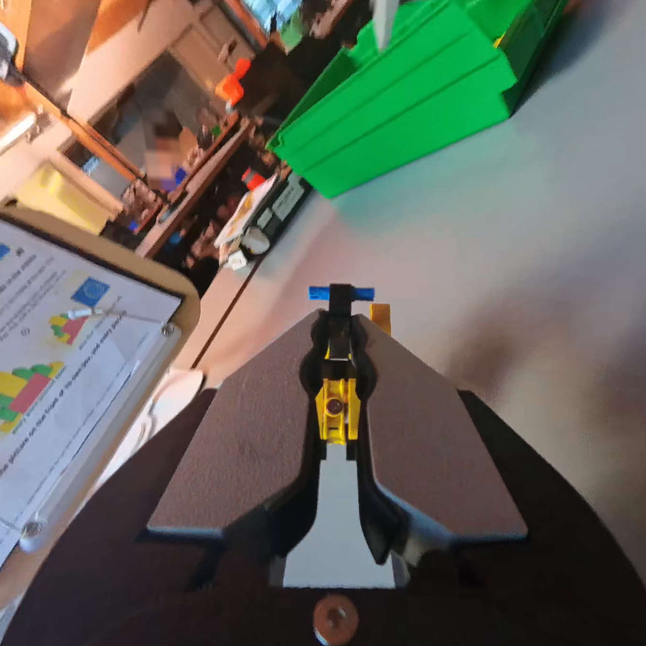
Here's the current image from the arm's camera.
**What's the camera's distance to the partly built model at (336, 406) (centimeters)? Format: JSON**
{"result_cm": 13.6}

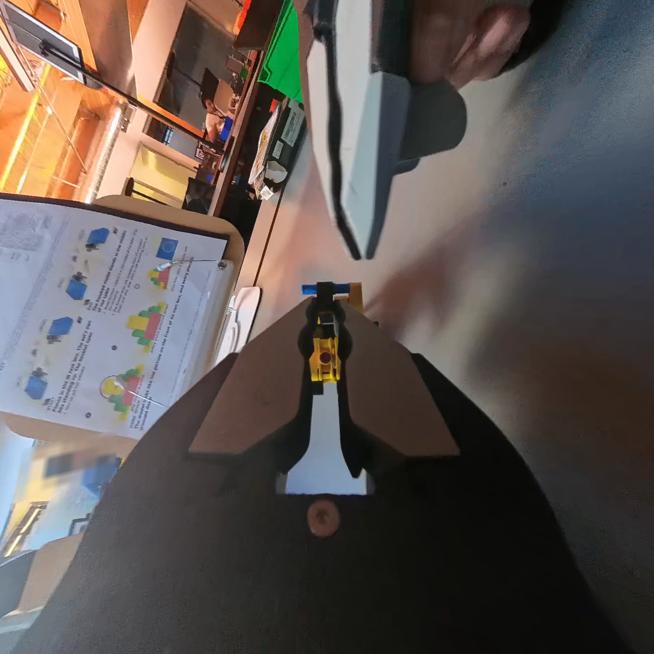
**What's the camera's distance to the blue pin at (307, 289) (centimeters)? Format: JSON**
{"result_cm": 13.6}

